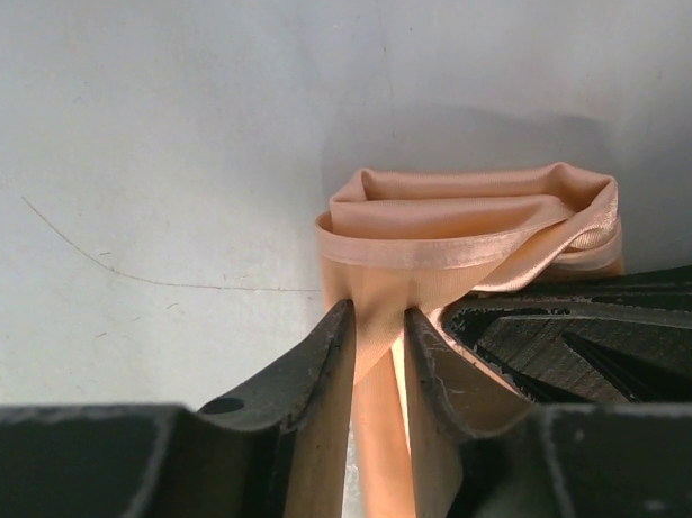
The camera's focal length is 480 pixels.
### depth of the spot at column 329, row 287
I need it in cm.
15.8 centimeters.

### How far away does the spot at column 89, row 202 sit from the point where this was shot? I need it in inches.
6.5 inches.

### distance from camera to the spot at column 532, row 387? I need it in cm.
14.2 centimeters.

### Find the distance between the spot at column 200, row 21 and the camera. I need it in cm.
13.2 centimeters.

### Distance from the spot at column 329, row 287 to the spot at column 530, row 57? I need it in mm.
89 millimeters.

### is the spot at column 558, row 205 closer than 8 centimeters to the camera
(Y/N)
N.

